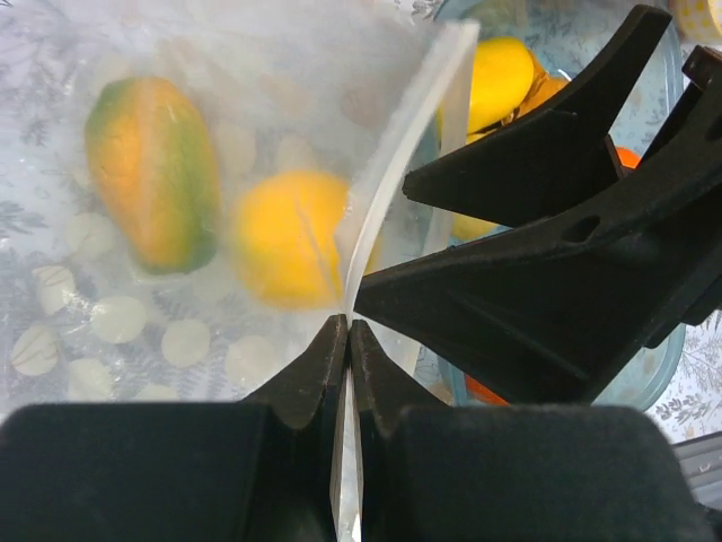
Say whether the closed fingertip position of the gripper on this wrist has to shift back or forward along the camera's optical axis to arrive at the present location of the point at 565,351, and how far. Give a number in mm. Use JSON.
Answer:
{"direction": "back", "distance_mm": 21}

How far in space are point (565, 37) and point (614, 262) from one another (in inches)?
15.46

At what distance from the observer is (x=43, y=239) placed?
0.902 ft

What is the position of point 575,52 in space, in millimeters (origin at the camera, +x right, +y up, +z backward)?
(213, 211, -415)

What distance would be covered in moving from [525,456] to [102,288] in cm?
31.4

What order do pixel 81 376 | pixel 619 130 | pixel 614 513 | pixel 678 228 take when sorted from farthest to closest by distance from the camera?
pixel 619 130 > pixel 81 376 > pixel 678 228 > pixel 614 513

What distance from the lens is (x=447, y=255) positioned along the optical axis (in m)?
0.133

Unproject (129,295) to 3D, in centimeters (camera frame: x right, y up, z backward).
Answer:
(-15.1, -1.4, -29.7)

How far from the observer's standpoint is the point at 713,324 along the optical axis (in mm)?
552

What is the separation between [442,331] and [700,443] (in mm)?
636

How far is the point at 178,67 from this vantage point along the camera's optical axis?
0.292 m

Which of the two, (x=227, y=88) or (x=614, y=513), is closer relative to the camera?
(x=614, y=513)

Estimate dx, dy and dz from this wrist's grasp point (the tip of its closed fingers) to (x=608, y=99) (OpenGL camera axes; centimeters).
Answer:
(10.4, 8.8, -2.5)

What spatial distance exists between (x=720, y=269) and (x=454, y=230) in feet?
0.777

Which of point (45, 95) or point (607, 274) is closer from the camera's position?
point (607, 274)

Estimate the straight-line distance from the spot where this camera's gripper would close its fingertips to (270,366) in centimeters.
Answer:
20.7

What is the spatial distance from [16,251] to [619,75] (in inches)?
13.12

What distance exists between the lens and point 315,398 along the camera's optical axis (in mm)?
81

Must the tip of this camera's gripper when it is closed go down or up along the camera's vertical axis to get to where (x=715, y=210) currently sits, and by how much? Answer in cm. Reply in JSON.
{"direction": "up", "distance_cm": 3.2}

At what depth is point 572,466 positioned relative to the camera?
0.101ft

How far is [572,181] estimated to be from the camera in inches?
7.76

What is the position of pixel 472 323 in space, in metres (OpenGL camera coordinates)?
(0.038, -0.015, -0.141)

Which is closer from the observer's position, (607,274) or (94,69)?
(607,274)

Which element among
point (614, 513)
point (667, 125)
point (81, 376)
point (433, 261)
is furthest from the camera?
point (81, 376)

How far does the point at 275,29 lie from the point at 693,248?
0.994 feet

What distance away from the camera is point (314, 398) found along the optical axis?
81 mm

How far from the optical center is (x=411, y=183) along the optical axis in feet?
0.721
